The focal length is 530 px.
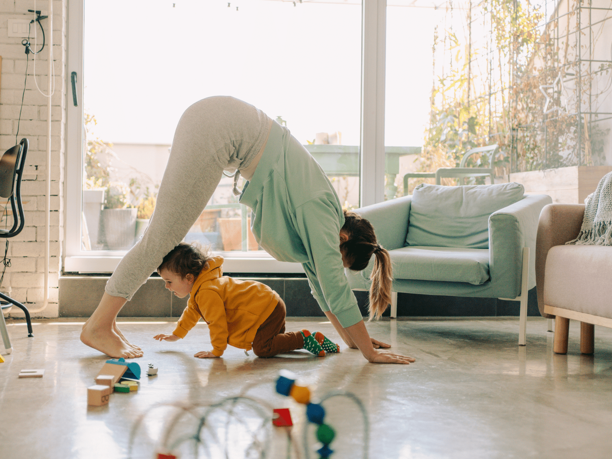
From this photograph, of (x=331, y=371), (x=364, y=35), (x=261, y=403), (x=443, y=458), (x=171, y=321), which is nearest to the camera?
(x=443, y=458)

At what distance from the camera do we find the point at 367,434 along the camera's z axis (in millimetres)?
1150

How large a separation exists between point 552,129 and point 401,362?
7.60 ft

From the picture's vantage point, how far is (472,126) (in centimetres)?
345

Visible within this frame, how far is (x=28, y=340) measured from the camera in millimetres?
2154

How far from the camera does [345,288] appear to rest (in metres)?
1.68

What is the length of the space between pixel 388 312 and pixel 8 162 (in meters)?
2.15

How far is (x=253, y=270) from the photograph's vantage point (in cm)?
310

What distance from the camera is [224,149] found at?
1.69 meters

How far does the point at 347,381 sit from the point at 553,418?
55cm

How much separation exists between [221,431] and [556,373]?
122cm

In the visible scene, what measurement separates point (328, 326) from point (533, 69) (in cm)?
216

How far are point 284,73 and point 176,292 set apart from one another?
6.14ft

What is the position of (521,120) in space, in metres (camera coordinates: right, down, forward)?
(1.36, -0.69, 3.45)

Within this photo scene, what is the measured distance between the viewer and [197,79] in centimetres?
322

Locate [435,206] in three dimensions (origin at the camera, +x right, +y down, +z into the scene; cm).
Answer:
(71, -13, 295)

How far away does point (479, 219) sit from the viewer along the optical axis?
2.84 meters

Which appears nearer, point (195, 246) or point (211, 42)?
point (195, 246)

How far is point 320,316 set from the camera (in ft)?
10.1

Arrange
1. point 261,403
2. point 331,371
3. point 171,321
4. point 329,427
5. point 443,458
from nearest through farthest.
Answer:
point 329,427 → point 443,458 → point 261,403 → point 331,371 → point 171,321

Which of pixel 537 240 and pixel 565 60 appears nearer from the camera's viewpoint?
pixel 537 240

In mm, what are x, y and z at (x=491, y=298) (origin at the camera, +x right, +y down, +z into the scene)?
(1091, 409, 3215)

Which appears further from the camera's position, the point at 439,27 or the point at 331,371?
the point at 439,27
